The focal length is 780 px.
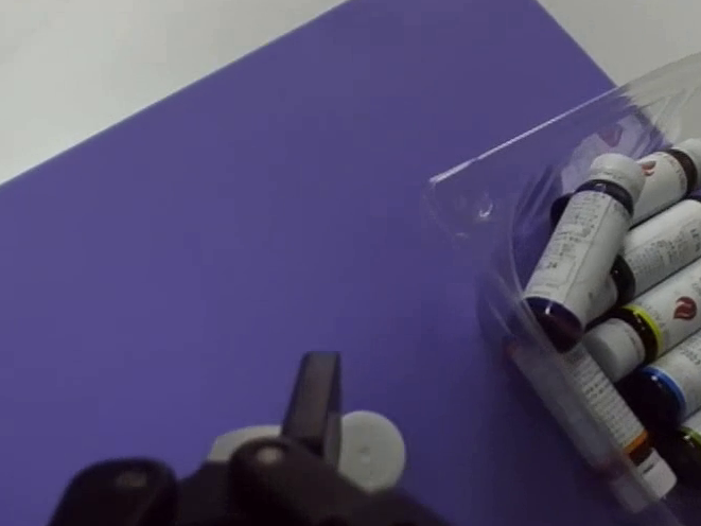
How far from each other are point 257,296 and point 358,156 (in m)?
0.074

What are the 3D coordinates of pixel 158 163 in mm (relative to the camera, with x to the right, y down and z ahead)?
(-70, -36, 295)

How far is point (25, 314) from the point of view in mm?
265

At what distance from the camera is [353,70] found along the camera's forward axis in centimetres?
33.2

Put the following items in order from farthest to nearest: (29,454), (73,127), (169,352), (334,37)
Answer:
(334,37), (73,127), (169,352), (29,454)

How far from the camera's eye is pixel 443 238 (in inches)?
12.29

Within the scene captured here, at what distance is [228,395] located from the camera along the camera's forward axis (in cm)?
27.1

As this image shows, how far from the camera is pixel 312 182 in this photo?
0.308 m

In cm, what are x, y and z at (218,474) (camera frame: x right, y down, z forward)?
(-2.0, 3.2, 11.7)

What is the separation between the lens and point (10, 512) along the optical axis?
0.799 feet

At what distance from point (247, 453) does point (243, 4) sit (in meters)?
0.256

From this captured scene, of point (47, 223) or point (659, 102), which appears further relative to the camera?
point (659, 102)

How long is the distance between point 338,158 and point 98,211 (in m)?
0.093

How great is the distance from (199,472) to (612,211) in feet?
0.674

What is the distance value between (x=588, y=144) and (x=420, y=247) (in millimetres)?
93

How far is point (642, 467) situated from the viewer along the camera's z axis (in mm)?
265

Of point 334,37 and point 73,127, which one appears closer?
point 73,127

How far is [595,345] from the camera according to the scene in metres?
0.283

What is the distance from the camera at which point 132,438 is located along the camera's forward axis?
25.9 centimetres

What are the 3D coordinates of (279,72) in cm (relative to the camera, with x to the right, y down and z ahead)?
(-2.8, -7.7, 32.2)

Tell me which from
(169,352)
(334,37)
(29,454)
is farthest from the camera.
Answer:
(334,37)

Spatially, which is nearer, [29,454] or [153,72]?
[29,454]

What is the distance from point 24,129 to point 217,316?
0.095m
